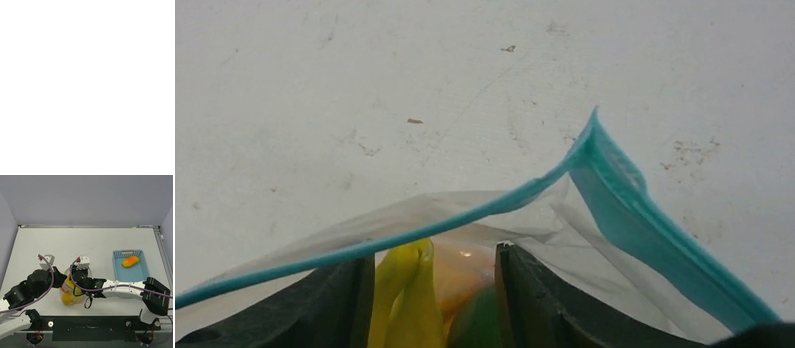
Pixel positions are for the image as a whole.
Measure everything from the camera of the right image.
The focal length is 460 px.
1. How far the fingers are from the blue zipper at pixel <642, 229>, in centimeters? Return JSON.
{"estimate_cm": 18.2}
